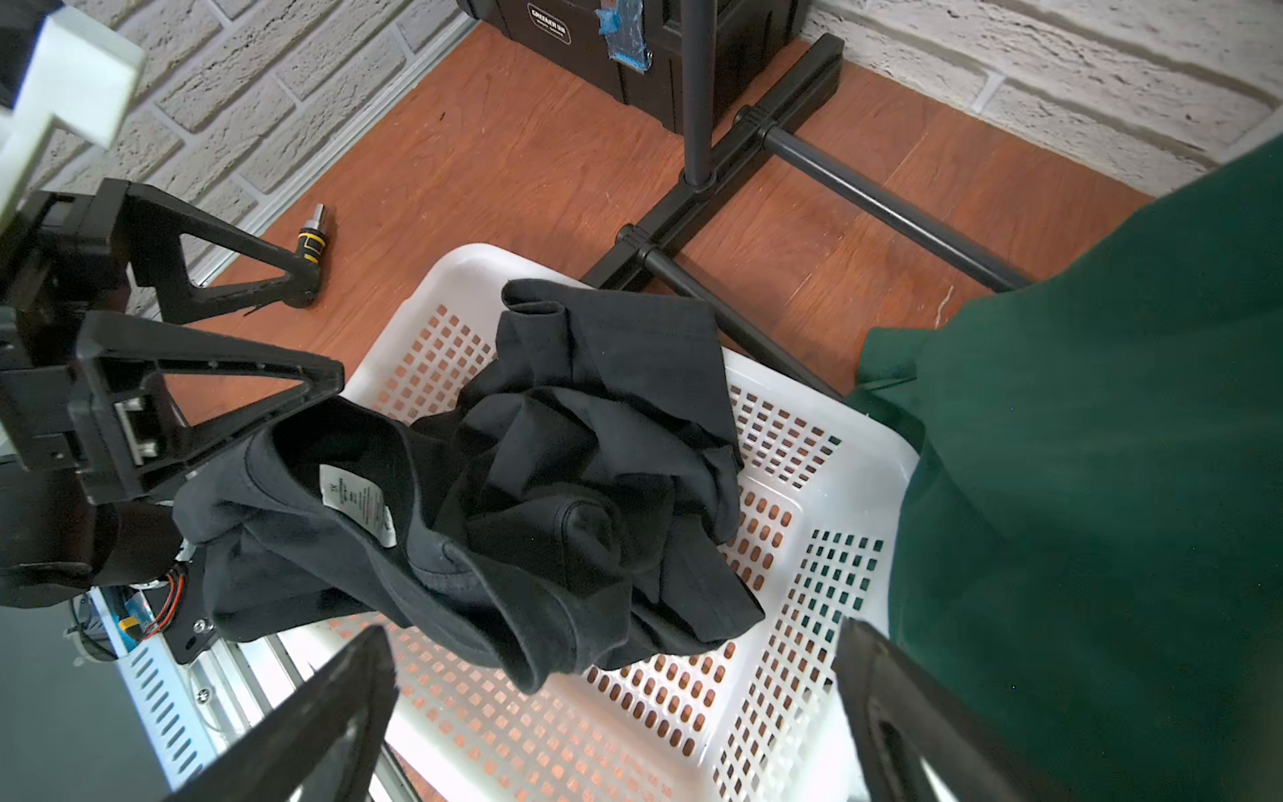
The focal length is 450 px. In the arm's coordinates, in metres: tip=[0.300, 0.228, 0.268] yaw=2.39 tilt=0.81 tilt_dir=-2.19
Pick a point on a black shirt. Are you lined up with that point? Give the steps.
Black shirt: pixel (591, 451)
Going straight down, the gripper lands at: (663, 592)
Error right in the picture: about -0.045 m
Error up in the picture: about 0.081 m
Picture right, in the arm's axes = (cos(yaw), sin(yaw)) = (cos(2.39), sin(2.39)) = (-0.731, 0.683)
Picture up, in the arm's axes = (-sin(yaw), cos(yaw)) = (-0.683, -0.731)
Move = error right * picture right + error up * picture up = -0.045 * (-0.731, 0.683) + 0.081 * (-0.683, -0.731) = (-0.022, -0.090) m
Target = tip + move = (0.300, 0.228) + (-0.022, -0.090) = (0.278, 0.138) m
Length of the move = sqrt((-0.022)^2 + (-0.090)^2) = 0.093 m
Lined up (within 0.02 m)? 0.093 >= 0.02, so no
